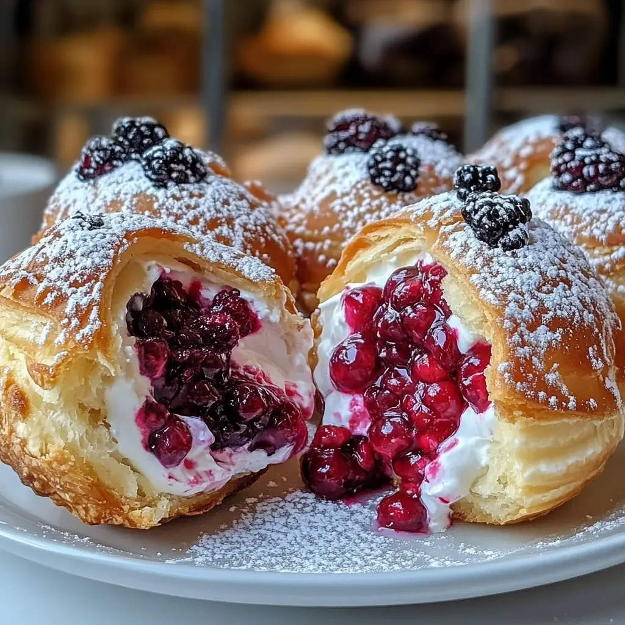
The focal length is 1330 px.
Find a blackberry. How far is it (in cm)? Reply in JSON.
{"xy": [357, 131], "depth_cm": 45.8}
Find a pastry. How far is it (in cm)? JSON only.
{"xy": [462, 365], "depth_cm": 34.1}
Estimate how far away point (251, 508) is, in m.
0.346
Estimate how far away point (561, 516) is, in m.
0.336
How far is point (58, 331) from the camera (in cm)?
32.0
